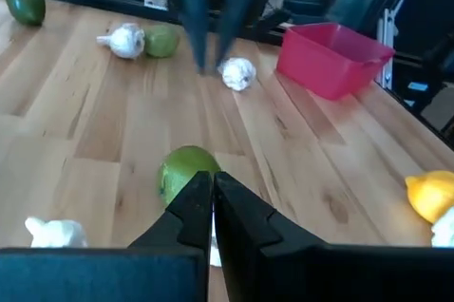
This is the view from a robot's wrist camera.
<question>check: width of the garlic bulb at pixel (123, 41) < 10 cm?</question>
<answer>Yes</answer>
